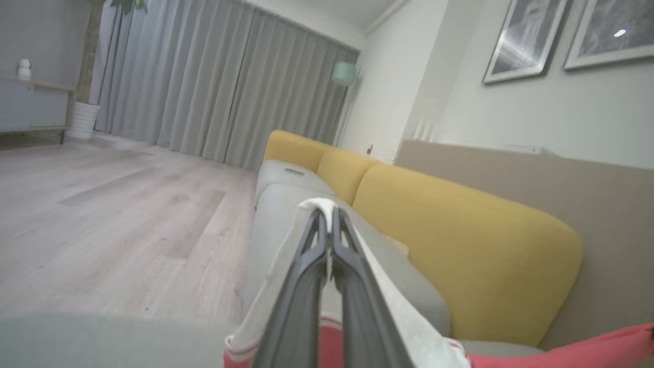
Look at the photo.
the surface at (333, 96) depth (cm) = 367.1
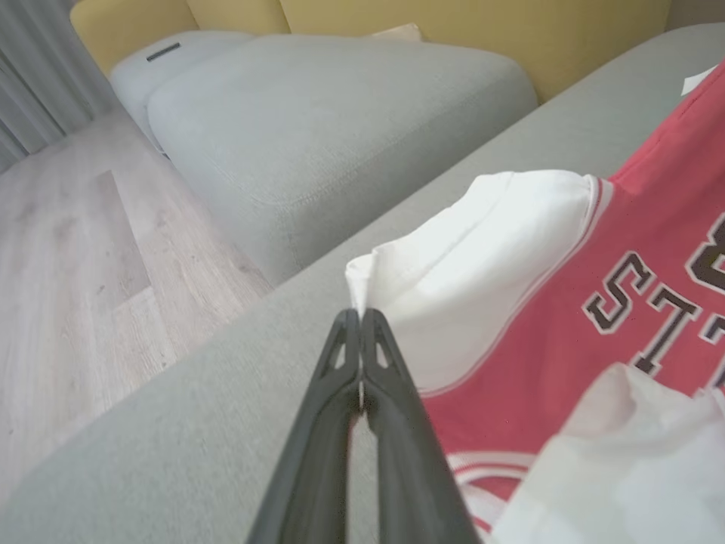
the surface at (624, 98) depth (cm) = 40.5
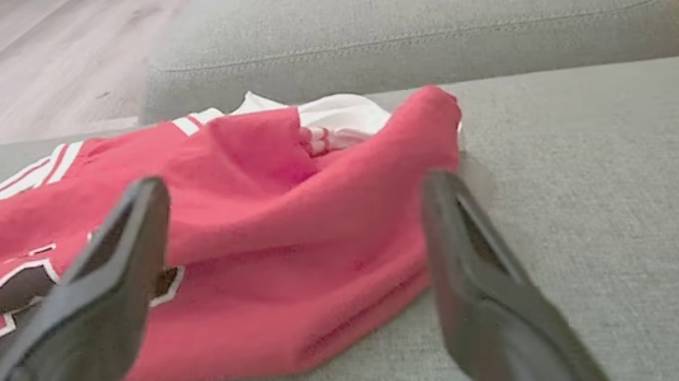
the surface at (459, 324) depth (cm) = 8.8
